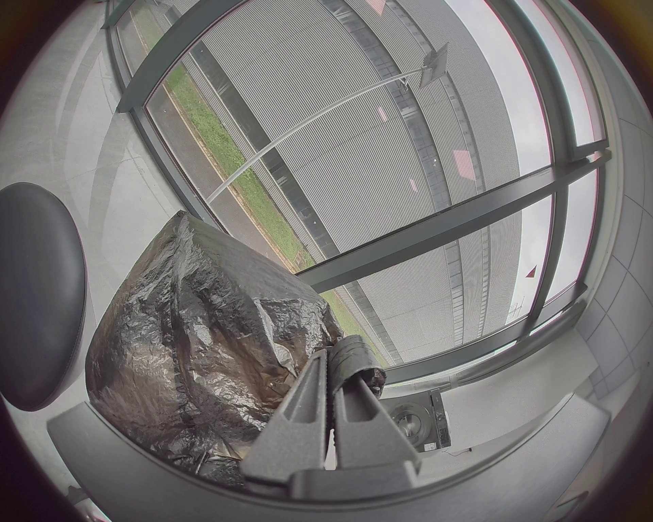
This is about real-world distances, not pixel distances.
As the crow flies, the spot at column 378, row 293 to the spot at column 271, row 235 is 70.8 centimetres.
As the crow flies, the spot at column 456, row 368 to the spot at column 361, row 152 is 217.4 centimetres.
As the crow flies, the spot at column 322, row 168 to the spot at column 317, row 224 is 26.7 centimetres.
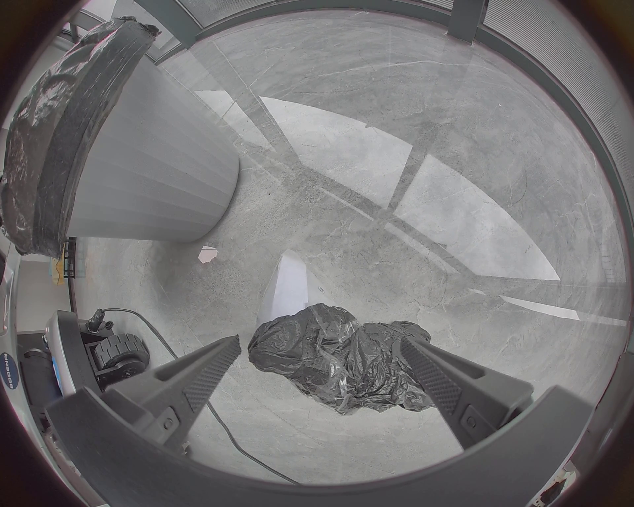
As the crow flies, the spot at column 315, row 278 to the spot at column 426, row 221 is 15.2 centimetres.
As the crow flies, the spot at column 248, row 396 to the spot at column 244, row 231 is 23.5 centimetres.
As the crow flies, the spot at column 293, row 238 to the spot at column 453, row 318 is 20.6 centimetres.
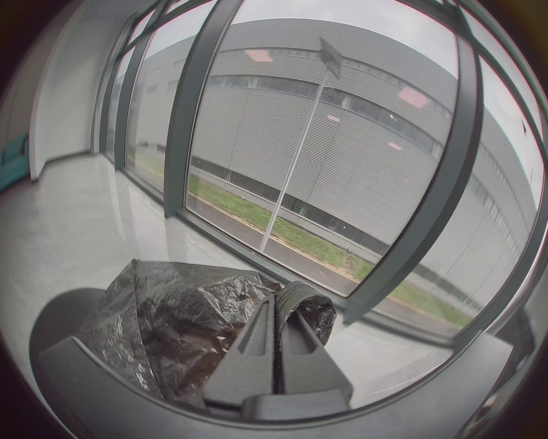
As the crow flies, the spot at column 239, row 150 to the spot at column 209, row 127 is 28.7 centimetres.
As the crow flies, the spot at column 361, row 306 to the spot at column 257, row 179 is 89.9 centimetres.
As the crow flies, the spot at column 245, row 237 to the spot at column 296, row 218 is 37.8 centimetres.
